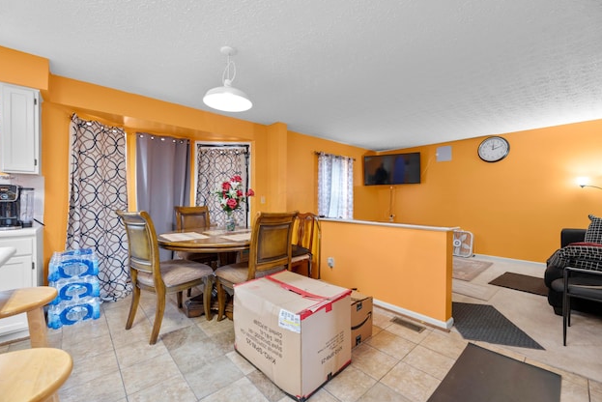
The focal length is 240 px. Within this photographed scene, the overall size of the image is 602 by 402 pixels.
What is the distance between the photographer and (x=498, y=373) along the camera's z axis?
161 cm

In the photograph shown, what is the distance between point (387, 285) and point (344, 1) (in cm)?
243

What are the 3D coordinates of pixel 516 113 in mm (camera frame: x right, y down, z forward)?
(2995, -1217, 3350)

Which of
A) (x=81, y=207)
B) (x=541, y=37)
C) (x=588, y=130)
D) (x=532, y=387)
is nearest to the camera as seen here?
(x=532, y=387)

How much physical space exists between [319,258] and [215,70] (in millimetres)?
2192

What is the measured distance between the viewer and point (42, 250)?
2318 mm

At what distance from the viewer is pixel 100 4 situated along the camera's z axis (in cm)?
154

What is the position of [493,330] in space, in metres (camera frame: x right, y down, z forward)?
(1.70, 1.14, 2.14)

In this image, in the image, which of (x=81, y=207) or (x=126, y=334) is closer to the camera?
(x=126, y=334)

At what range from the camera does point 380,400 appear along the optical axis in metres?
1.40

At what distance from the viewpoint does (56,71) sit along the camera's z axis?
7.64ft

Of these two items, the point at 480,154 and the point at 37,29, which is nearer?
the point at 37,29

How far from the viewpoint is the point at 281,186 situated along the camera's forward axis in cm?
380

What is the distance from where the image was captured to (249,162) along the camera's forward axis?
152 inches

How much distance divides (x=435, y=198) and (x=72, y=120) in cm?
597

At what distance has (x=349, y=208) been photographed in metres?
5.30

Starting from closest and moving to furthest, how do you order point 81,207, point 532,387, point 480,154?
1. point 532,387
2. point 81,207
3. point 480,154

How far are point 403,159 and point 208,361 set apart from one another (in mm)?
5113

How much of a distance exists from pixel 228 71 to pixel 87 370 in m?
2.54

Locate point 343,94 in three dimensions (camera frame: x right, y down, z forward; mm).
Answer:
(499, -1251, 2832)

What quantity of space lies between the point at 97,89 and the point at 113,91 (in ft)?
0.46

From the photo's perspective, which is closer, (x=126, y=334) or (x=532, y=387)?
(x=532, y=387)

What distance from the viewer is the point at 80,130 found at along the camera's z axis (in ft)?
8.69
